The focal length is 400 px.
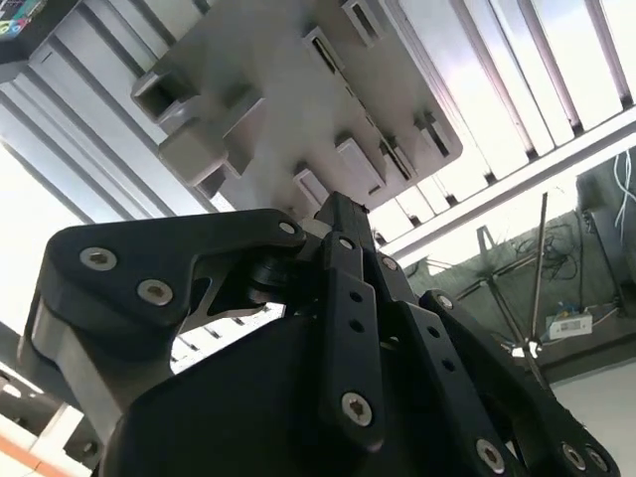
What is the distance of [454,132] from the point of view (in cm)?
33.8

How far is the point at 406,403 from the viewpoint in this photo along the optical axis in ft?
0.268

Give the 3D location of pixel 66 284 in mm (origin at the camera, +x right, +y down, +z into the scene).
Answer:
(-44, 9, 69)

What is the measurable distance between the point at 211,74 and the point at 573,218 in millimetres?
1324

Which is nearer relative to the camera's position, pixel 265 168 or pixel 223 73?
pixel 223 73

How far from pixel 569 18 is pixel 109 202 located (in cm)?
43.5

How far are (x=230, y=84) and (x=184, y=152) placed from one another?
0.459 ft

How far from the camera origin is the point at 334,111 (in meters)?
0.334

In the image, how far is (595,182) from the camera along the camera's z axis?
1.208 meters

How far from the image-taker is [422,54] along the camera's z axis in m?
0.314

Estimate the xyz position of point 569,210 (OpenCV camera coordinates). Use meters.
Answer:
(0.817, -0.082, 1.257)

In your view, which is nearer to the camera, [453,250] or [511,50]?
[511,50]

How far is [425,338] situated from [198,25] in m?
0.312

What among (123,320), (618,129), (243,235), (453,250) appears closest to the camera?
(123,320)

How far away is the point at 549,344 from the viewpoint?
1.558 m

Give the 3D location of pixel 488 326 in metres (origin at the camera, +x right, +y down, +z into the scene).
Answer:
(0.652, 0.345, 1.485)

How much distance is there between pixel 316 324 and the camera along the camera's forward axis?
0.090 meters

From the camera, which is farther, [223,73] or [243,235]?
[223,73]

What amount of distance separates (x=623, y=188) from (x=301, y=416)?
1498 mm

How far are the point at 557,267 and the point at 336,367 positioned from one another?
1.546 m

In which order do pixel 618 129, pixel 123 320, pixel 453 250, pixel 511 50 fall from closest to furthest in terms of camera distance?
pixel 123 320 → pixel 511 50 → pixel 618 129 → pixel 453 250

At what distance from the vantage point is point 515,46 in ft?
1.008

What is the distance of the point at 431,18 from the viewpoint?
0.986ft
